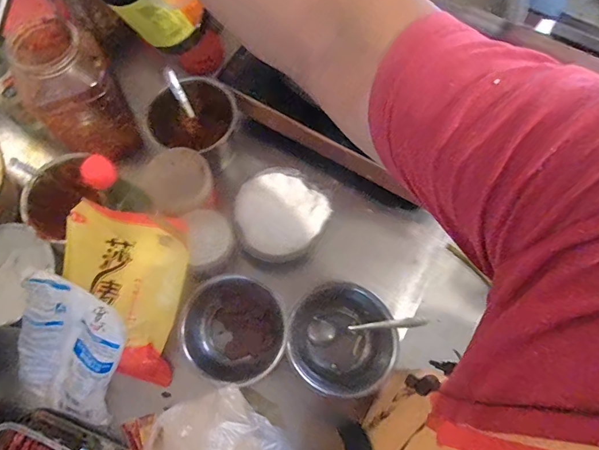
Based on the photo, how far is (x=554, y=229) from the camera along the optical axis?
178 mm

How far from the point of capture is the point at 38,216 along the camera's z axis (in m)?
0.498

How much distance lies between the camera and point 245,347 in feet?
1.784

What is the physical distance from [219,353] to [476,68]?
46.4 cm

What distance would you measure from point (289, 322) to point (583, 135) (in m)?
0.411

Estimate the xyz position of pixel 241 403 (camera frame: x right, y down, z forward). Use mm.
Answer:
(-71, 207, 440)

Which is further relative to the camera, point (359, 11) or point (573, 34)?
point (573, 34)

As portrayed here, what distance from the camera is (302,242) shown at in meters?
0.583

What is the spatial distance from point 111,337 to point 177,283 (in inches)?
3.94

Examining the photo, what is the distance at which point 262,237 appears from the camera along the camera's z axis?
22.75 inches

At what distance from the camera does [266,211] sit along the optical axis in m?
0.576

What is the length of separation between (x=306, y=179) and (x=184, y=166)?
0.193 meters

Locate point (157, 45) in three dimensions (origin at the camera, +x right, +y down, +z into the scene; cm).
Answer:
(-20.9, -25.9, 53.2)

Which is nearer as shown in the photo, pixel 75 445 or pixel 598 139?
pixel 598 139

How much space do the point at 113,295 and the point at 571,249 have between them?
1.525ft

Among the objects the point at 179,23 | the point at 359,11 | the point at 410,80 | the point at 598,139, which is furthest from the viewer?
the point at 179,23

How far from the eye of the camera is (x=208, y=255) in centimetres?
48.5

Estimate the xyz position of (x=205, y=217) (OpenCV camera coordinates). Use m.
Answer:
(-0.130, -0.010, 0.501)

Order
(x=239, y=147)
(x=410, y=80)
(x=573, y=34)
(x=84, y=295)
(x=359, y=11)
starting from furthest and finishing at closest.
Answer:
(x=573, y=34) → (x=239, y=147) → (x=84, y=295) → (x=359, y=11) → (x=410, y=80)

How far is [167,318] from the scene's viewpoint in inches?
19.03

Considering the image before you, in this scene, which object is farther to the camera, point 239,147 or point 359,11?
point 239,147

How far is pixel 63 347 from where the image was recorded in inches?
16.96

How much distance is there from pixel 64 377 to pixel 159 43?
1.522 feet
